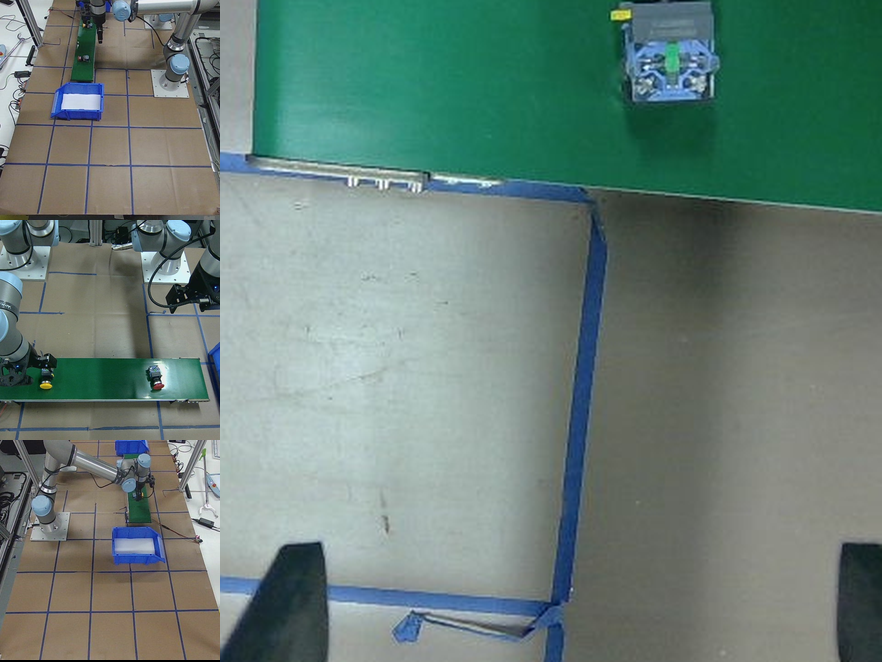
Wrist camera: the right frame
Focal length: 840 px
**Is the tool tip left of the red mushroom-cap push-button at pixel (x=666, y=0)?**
yes

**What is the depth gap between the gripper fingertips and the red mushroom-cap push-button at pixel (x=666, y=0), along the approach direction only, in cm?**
20.9 cm

